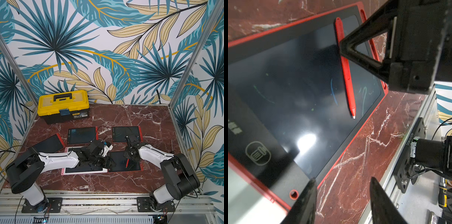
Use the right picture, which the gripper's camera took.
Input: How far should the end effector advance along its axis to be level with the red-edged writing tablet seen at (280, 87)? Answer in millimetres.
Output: Still 46 millimetres.
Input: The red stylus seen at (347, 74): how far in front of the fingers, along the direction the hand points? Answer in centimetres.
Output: About 10.6 centimetres, forward only.
